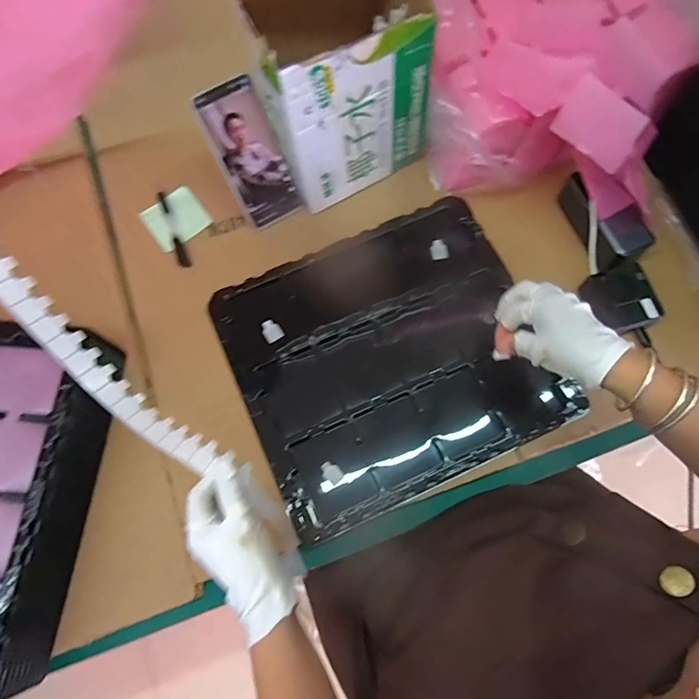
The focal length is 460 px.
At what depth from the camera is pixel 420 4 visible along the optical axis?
1.708 feet

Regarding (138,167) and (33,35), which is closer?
(33,35)

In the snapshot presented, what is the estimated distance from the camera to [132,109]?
2.355 feet

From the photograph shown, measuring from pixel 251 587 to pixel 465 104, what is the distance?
55.7 centimetres

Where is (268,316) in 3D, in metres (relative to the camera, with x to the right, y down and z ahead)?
(-0.102, -0.040, 0.604)

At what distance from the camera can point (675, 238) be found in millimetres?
597

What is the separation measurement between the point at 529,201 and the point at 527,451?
1.280 feet

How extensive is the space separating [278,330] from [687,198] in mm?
696

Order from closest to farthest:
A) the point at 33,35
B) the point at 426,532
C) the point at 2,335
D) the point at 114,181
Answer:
the point at 426,532 → the point at 2,335 → the point at 33,35 → the point at 114,181

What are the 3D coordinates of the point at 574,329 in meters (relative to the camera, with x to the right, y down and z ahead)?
(0.208, -0.017, 0.415)

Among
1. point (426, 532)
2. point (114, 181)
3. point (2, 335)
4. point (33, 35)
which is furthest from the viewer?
point (114, 181)

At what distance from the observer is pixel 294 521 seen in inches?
19.90

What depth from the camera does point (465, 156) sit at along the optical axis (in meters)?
0.58

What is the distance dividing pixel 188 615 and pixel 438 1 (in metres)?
0.79

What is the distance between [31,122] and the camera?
666 millimetres

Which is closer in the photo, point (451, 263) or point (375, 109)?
point (375, 109)

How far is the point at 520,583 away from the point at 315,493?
0.27 m

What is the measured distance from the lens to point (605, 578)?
0.26 m

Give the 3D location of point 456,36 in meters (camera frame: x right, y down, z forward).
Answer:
(0.130, -0.371, 0.577)

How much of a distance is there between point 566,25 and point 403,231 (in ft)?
1.01

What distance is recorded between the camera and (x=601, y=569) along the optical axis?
0.27 meters

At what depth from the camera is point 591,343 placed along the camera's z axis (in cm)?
41.0

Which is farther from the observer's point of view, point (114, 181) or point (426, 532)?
point (114, 181)
